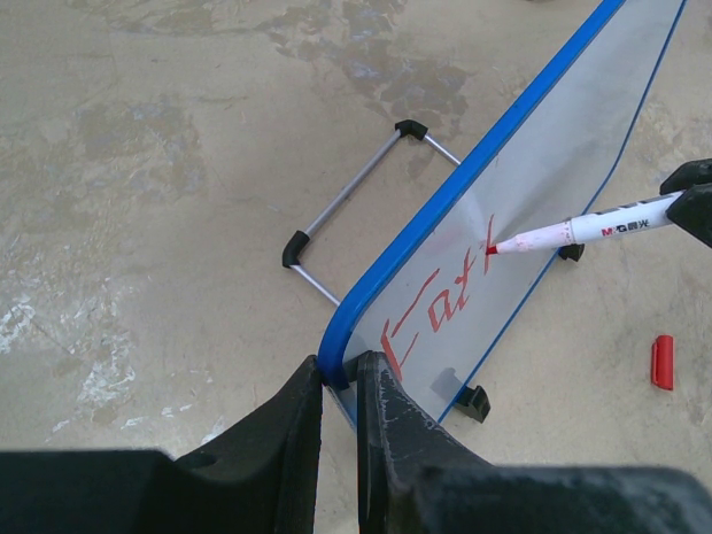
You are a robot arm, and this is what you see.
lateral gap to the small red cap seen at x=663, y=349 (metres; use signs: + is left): -0.232
